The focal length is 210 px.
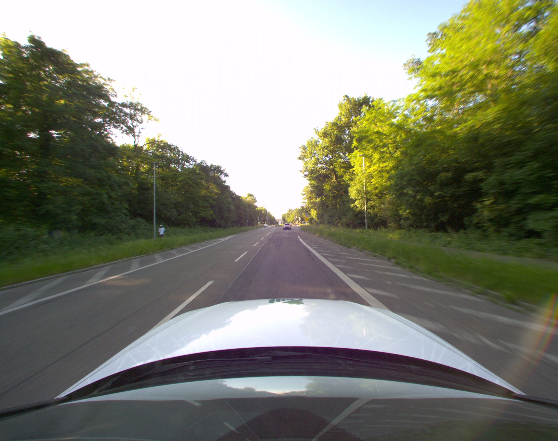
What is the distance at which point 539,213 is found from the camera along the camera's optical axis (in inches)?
291

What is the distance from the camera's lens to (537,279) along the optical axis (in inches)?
158

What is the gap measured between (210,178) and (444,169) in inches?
1740

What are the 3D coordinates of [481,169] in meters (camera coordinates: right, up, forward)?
(9.26, 2.31, 9.76)

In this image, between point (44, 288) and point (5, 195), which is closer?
point (44, 288)

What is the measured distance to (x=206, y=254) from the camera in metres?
11.5

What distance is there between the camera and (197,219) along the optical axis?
119ft

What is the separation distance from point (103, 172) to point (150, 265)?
42.9 ft

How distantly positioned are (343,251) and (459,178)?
6.92 meters

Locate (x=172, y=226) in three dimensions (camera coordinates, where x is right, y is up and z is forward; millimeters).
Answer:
(-17600, -1181, 33247)

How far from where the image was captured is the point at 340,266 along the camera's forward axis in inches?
296

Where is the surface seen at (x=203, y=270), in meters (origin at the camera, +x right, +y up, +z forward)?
(-2.71, -1.74, 7.14)

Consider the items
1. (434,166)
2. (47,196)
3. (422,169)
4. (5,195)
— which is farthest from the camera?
(47,196)

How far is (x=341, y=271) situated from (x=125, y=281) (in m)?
6.61

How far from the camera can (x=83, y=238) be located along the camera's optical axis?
1620 centimetres

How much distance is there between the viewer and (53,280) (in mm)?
7500

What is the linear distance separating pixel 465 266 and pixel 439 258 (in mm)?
1032

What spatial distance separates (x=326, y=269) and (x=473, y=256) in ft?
13.0

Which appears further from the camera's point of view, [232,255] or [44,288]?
[232,255]

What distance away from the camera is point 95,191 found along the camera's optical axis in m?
16.5

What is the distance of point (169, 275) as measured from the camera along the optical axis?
22.0 feet

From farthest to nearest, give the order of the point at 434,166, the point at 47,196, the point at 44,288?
the point at 47,196, the point at 434,166, the point at 44,288
